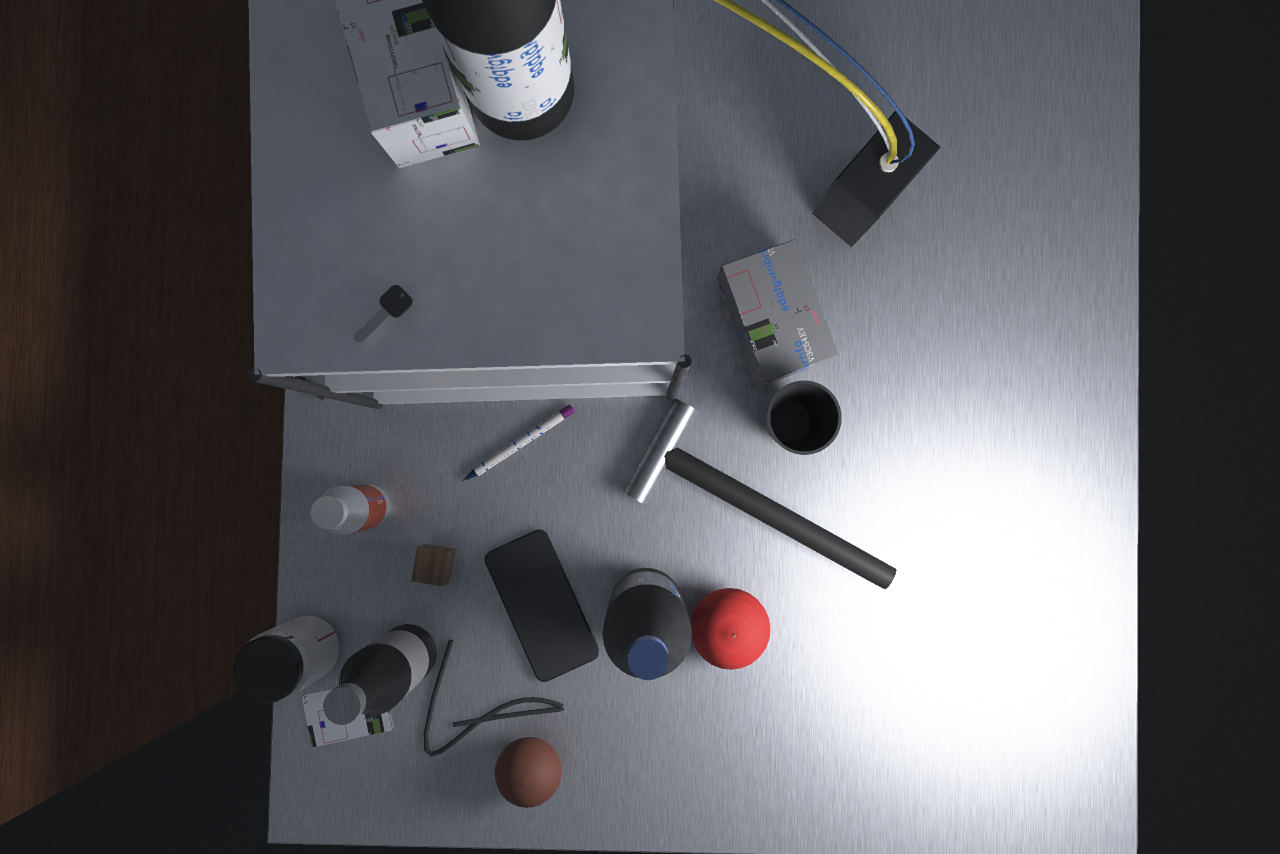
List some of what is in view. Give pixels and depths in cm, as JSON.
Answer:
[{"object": "bottle", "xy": [381, 674], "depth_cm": 87.6}, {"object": "pen", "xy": [520, 442], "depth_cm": 104.1}]

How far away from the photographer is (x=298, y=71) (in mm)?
724

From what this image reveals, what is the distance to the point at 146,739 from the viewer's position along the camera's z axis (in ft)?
4.662

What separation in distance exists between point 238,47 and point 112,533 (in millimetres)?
855

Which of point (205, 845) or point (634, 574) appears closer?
point (634, 574)

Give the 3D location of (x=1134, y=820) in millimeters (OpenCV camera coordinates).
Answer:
(507, 404, 1035)

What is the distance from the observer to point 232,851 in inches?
74.83

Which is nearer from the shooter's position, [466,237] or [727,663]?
[466,237]

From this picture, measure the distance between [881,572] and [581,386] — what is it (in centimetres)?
35.8

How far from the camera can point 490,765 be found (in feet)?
3.405

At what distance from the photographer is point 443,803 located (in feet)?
3.400

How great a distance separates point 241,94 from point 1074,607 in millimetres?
1498

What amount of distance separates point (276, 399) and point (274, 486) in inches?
6.43

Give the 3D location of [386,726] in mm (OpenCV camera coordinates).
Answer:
(-261, 308, 1039)

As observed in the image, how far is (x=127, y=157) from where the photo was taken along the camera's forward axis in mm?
1332

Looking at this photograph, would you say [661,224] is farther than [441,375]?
No

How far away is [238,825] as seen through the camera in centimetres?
190.3

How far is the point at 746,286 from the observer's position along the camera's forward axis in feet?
3.242
